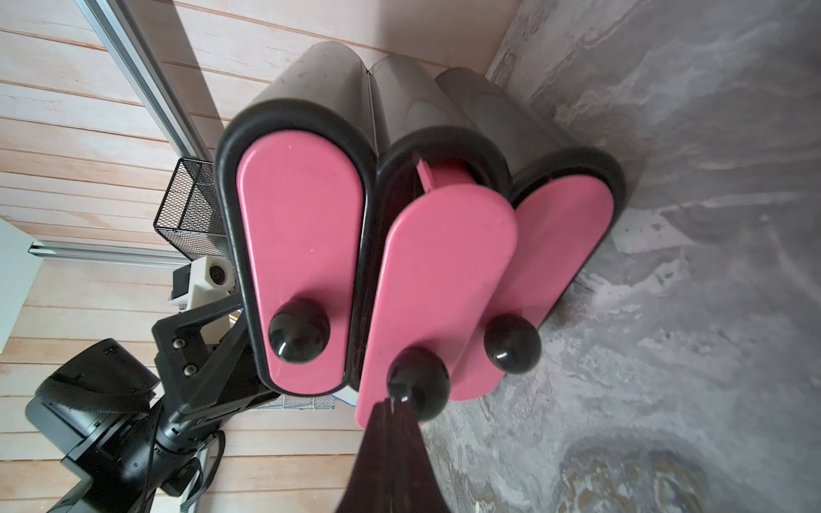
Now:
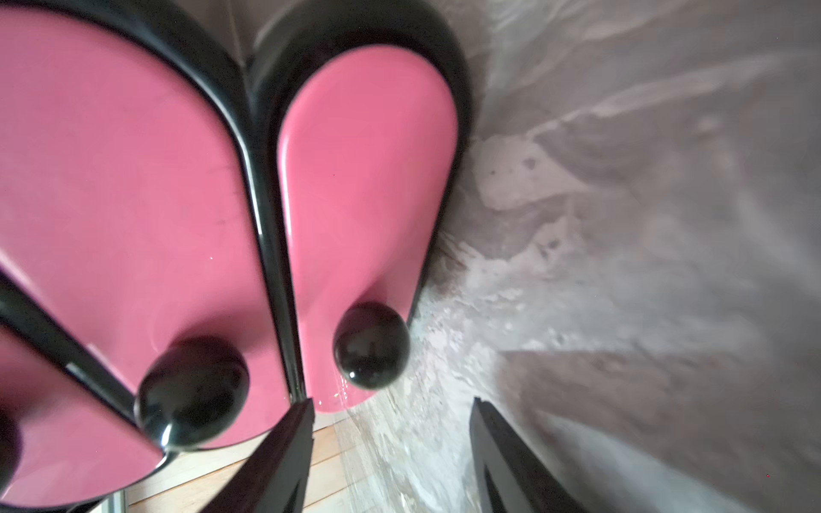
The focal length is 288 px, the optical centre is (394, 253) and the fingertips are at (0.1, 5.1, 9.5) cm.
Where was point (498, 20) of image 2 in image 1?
[643, 146]
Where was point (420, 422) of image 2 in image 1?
[518, 423]
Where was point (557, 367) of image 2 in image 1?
[663, 354]
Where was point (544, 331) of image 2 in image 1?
[656, 331]
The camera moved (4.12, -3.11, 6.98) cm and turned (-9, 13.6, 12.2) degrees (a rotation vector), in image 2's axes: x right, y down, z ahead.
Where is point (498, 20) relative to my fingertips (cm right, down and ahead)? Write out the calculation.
Match in image 1: (643, 146)
Lens distortion: small
Without the rotation = (643, 146) rotated by (9, -13.6, -12.2) degrees = (528, 71)
Disparity in y = 71 - 20 = 51 px
Pixels from centre = 71 - 253 = -182 px
Depth = (focal length * move down - pixels from centre * move ahead) / disparity = (288 * (-3.11) - (-182) * 6.98) / 51 = (-895.68 - (-1270.36)) / 51 = 374.68 / 51 = 7.3 cm
Right of the camera ~ 2.7 cm
Down from the camera ~ -5.6 cm
Offset = (right, down, depth) - fingertips = (2.7, -5.6, 7.3) - (0.1, 5.1, 9.5) = (2.6, -10.7, -2.2) cm
Between the fingers? no
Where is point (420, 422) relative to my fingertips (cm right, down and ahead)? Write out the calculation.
Match in image 1: (518, 423)
Lens distortion: small
Without the rotation = (518, 423) rotated by (9, -13.6, -12.2) degrees = (462, 338)
Disparity in y = 338 - 422 = -84 px
Pixels from centre = 338 - 253 = 85 px
Depth = (focal length * move down - pixels from centre * move ahead) / disparity = (288 * (-3.11) - 85 * 6.98) / (-84) = (-895.68 - 593.3) / (-84) = -1488.98 / (-84) = 17.7 cm
Right of the camera ~ 1.6 cm
Down from the camera ~ 9.7 cm
Offset = (right, down, depth) - fingertips = (1.6, 9.7, 17.7) - (0.1, 5.1, 9.5) = (1.5, 4.6, 8.2) cm
Between the fingers? no
